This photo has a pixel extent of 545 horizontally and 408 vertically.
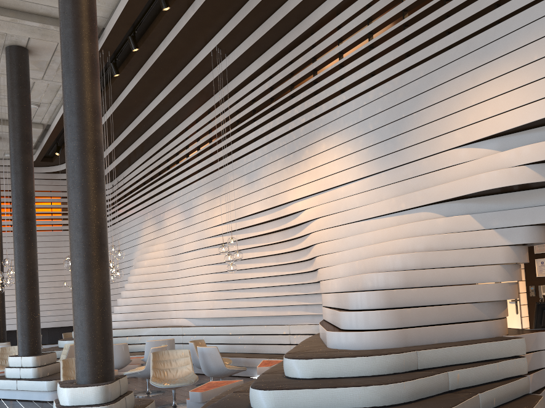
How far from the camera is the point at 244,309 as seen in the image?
10.3 m

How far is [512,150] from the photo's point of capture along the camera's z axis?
209 inches

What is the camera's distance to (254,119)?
31.6 ft

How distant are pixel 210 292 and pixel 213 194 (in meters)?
1.97

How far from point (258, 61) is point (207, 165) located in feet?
8.38

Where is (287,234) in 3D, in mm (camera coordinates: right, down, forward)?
(240, 495, 8858)

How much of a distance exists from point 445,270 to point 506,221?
79cm

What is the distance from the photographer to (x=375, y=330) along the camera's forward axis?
499cm

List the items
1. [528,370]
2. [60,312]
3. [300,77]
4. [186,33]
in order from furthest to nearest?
[60,312] → [186,33] → [300,77] → [528,370]

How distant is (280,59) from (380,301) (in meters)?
5.21

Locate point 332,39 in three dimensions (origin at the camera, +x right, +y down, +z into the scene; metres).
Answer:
(0.82, -2.23, 7.80)

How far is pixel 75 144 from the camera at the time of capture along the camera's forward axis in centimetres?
543

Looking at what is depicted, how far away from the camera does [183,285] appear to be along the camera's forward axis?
1222cm

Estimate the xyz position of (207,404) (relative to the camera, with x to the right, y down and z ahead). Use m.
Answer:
(-0.67, 2.07, 5.40)

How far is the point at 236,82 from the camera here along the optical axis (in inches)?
394

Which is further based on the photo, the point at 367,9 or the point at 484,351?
the point at 367,9

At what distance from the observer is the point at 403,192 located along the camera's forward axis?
6445mm

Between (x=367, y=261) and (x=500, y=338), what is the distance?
1.59 m

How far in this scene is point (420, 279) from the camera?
5334 millimetres

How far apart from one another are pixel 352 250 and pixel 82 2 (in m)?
4.07

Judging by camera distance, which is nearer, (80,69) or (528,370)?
(528,370)

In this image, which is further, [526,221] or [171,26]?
[171,26]

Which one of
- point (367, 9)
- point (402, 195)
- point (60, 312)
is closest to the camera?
point (402, 195)
